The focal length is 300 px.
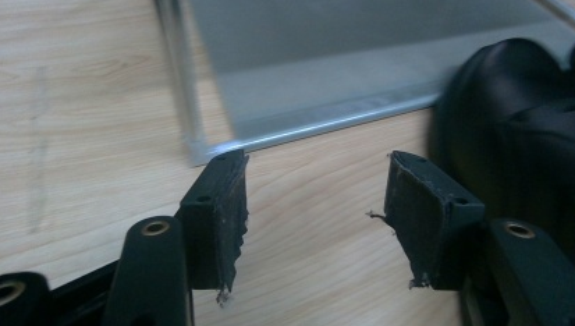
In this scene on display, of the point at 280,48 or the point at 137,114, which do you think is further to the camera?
the point at 280,48

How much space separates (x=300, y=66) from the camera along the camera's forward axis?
0.917 feet

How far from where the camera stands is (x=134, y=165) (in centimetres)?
20.9

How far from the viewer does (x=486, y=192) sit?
0.186 meters

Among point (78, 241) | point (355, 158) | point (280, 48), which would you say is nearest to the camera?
point (78, 241)

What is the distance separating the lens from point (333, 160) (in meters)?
0.227

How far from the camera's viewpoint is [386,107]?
256 mm

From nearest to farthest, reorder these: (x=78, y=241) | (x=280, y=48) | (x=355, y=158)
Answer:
(x=78, y=241) → (x=355, y=158) → (x=280, y=48)

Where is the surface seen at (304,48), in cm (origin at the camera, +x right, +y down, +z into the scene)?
(1.6, -11.2, 29.5)

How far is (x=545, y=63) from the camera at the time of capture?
238mm

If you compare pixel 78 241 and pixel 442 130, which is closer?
pixel 78 241

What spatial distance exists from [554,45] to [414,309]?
0.360 metres

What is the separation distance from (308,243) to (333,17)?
25.3 cm

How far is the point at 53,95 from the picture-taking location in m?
0.235

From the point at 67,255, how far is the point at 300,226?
0.138m

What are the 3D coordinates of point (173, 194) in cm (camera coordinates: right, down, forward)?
(-7.5, 2.1, 20.0)

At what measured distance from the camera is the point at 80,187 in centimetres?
19.7

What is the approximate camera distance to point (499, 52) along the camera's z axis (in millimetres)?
242

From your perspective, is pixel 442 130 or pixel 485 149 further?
pixel 442 130

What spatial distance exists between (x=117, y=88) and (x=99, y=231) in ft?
0.401

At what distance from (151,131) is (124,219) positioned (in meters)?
0.069

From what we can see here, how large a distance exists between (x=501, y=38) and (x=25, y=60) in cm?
47.4

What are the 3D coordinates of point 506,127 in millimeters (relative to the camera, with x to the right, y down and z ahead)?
(136, -22, 186)
